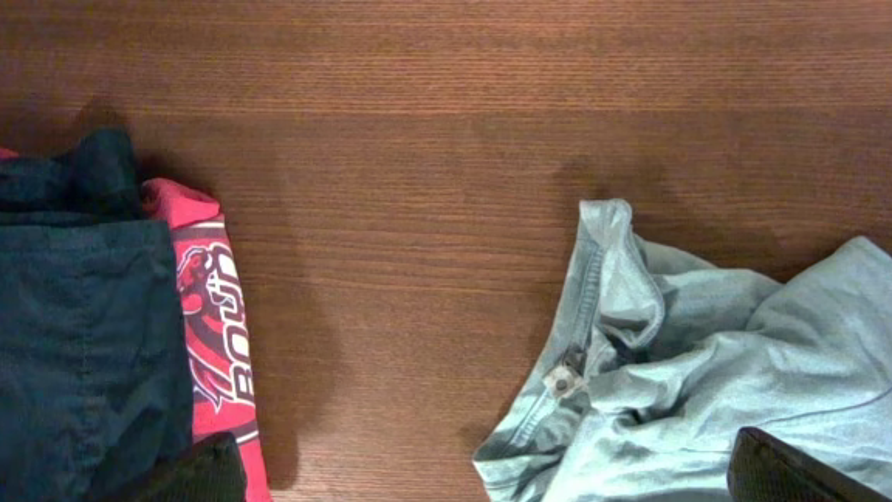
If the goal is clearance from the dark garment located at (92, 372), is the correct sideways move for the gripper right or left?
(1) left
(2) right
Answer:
2
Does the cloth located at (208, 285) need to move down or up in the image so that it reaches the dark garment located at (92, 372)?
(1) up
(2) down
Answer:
2
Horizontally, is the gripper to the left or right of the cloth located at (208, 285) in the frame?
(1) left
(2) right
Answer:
2
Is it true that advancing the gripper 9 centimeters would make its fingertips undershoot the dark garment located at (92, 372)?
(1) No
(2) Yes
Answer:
2
